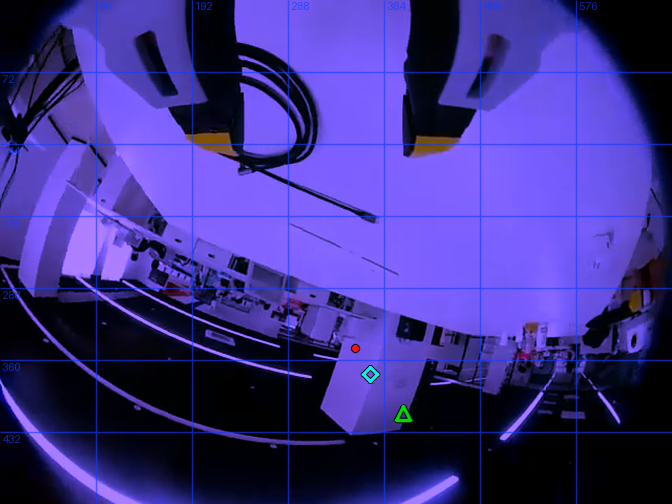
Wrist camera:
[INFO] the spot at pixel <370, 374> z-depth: 275 cm
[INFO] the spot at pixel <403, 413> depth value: 277 cm
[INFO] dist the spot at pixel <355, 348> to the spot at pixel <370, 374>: 57 cm
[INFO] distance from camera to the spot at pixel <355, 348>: 326 cm
